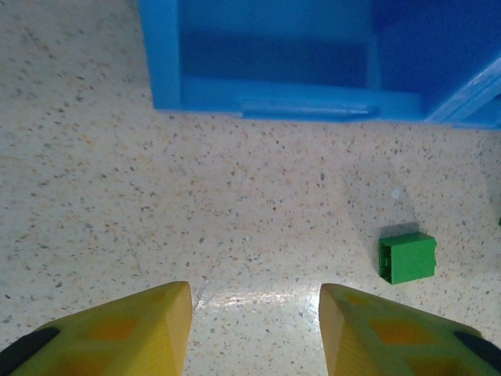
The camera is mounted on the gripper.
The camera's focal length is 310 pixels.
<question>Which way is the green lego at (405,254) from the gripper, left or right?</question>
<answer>Easy: right.</answer>
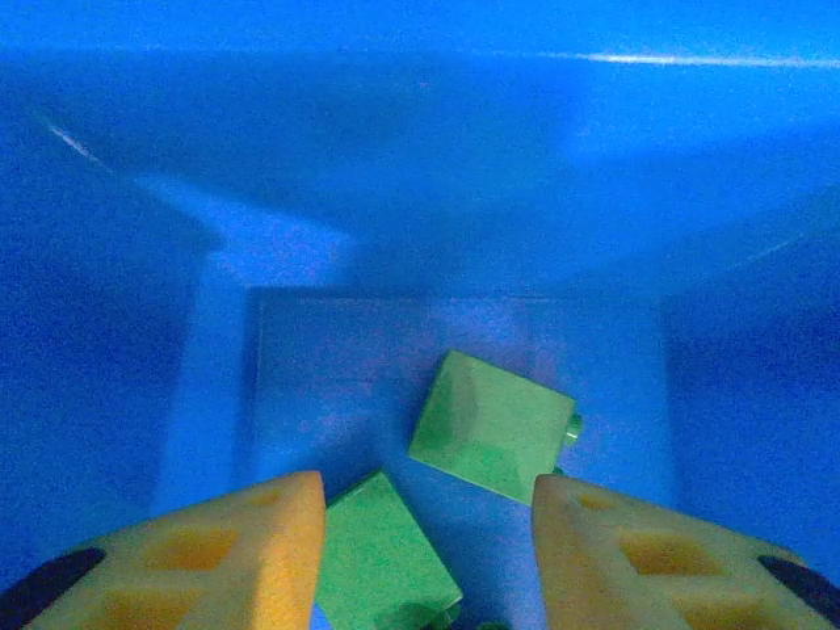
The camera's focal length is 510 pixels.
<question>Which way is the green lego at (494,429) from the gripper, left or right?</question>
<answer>Easy: right.</answer>
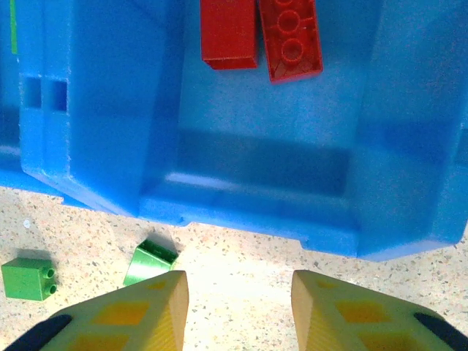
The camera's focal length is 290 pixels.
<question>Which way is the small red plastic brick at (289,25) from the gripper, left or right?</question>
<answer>Easy: right.</answer>
